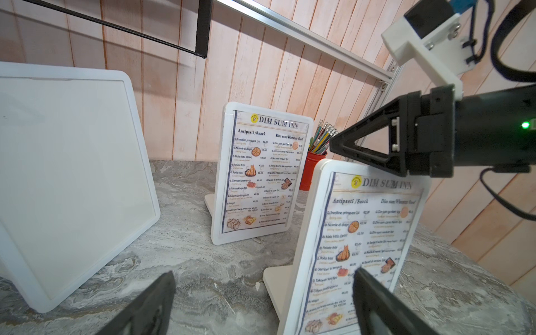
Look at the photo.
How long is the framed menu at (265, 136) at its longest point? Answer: 21 cm.
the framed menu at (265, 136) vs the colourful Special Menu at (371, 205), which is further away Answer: The framed menu.
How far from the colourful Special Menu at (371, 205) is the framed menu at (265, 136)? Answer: 16 cm.
